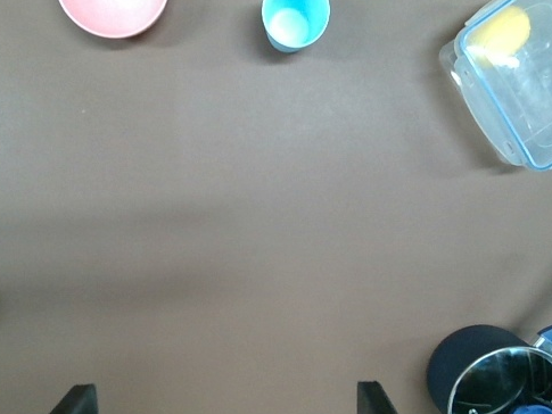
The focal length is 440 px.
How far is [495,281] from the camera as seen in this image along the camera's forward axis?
25.40 inches

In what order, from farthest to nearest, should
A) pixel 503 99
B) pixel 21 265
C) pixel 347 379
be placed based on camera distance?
pixel 347 379, pixel 21 265, pixel 503 99

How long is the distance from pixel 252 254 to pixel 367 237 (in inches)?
6.43

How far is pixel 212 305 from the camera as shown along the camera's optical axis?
623 millimetres

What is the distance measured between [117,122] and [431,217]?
0.45 metres

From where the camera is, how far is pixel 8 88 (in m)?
0.56

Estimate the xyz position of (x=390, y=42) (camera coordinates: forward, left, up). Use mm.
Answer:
(588, -149, 214)

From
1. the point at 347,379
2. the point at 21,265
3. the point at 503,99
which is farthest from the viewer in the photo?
the point at 347,379

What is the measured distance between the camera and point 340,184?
61.1 centimetres

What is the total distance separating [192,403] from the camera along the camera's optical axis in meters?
0.64

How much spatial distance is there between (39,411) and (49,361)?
84 millimetres

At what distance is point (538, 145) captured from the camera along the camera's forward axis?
0.56 m

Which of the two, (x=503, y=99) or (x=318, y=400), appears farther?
(x=318, y=400)

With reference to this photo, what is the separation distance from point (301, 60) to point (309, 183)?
161 millimetres

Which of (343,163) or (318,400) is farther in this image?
(318,400)

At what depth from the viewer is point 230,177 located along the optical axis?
1.969ft

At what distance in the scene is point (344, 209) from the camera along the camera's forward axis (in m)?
0.62

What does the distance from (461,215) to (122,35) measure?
505 mm

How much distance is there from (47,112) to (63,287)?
0.790 ft

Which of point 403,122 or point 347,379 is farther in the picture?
point 347,379

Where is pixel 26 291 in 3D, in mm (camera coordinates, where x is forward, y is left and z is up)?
(602, 353, -120)

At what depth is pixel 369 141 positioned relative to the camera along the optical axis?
1.985ft

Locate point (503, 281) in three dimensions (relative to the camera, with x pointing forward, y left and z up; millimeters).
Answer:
(646, -331, -109)
